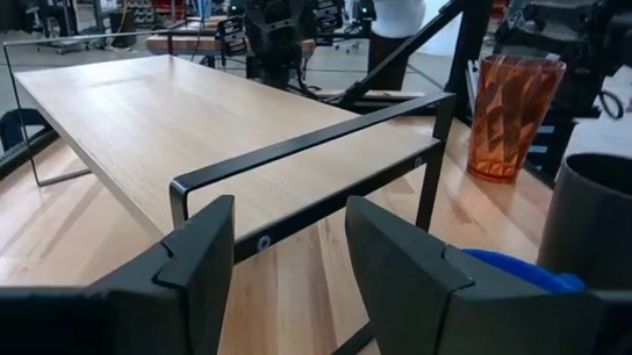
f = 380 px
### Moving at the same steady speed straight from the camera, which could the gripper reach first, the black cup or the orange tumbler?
The black cup.

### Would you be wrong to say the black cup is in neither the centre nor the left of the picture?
No.

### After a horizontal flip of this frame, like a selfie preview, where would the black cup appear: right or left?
Left.

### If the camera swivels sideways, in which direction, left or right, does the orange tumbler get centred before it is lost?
Right.

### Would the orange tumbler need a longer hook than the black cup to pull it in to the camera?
Yes.

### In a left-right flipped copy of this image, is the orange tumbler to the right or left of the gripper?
Left.

